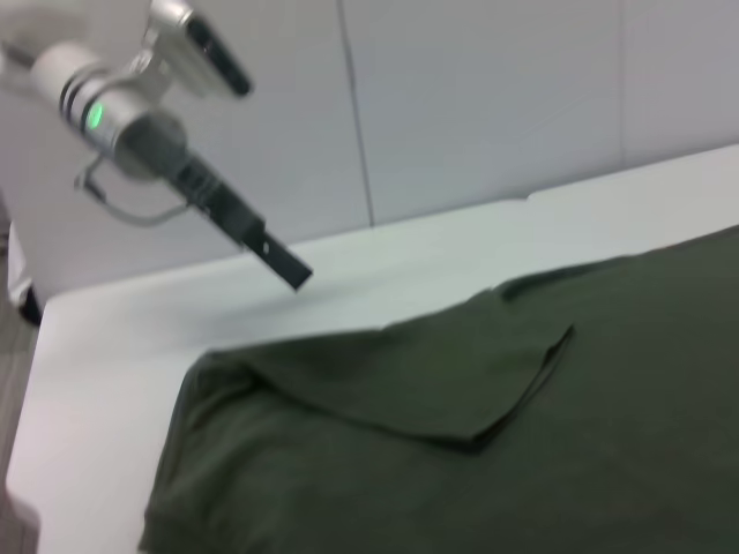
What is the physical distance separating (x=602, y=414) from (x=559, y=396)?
0.108 ft

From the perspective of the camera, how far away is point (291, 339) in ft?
1.860

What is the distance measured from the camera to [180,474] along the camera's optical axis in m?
0.419

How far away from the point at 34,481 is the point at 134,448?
6.2 cm

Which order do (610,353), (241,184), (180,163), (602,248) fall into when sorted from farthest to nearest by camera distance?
(241,184)
(602,248)
(180,163)
(610,353)

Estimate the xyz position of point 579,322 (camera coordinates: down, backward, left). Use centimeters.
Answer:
(3.4, -54.9, -15.8)

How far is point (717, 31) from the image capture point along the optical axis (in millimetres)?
1023

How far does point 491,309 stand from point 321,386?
0.169 m

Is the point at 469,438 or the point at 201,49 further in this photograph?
the point at 201,49

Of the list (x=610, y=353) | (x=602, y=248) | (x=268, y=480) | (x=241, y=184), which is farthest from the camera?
(x=241, y=184)

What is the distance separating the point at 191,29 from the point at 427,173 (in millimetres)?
412

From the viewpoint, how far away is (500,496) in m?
0.359

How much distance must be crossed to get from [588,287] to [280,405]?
298mm

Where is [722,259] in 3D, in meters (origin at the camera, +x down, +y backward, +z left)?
(-0.018, -0.641, -0.314)

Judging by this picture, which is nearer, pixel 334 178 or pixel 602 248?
pixel 602 248

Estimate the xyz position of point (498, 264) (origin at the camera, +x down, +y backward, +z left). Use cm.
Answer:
(-1.4, -71.5, -12.5)

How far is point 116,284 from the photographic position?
2.645 ft

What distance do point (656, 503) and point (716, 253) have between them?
0.392 metres

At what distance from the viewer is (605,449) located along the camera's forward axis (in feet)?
1.261

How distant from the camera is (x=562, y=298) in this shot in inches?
23.54

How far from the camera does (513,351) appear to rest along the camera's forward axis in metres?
0.509

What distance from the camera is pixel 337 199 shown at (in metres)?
0.897

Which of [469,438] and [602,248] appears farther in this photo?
[602,248]
